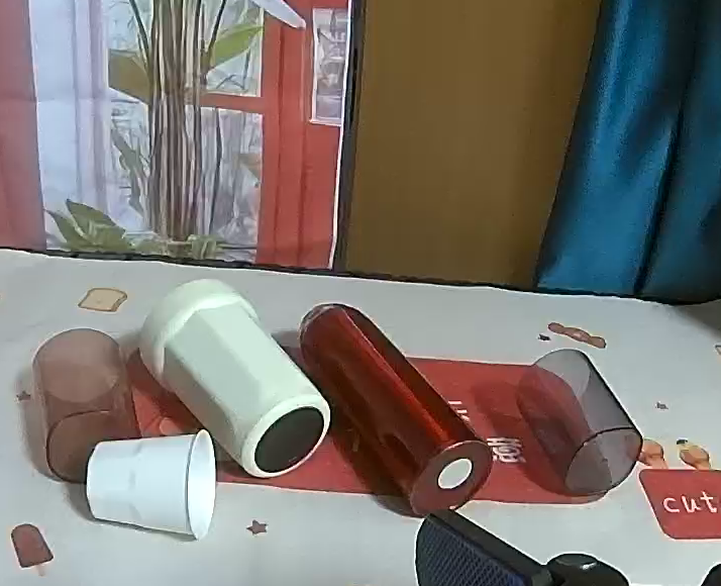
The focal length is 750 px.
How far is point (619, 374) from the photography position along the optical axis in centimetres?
68.4

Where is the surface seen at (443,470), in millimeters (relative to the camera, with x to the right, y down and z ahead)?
(56, 111, 476)

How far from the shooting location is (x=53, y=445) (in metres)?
0.442

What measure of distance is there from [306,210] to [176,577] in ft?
2.131

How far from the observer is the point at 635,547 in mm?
486

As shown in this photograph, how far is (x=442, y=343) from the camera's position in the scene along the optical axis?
699 millimetres

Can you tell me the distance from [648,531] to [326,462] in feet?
0.799

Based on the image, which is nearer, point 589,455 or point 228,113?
point 589,455

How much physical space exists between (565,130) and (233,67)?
1.328 feet

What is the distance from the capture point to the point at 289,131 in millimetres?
949

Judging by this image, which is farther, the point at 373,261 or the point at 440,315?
the point at 373,261

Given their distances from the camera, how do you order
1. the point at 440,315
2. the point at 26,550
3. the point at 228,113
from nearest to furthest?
the point at 26,550 → the point at 440,315 → the point at 228,113

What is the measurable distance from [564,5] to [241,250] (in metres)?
0.527

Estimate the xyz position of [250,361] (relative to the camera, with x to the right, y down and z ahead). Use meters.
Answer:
(-0.072, 0.045, 0.494)

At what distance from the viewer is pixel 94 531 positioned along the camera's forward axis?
432 millimetres

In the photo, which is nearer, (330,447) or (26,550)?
(26,550)

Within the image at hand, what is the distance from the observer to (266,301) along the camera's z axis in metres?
0.725

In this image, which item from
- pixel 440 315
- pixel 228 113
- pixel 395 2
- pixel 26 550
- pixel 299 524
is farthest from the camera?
pixel 228 113

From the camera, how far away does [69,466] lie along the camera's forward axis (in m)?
0.454

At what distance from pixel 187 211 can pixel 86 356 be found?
19.60 inches

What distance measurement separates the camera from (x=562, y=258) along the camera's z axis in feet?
2.692

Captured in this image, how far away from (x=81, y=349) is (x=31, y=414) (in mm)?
78

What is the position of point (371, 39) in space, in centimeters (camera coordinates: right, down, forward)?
(2.3, -30.7, 89.2)
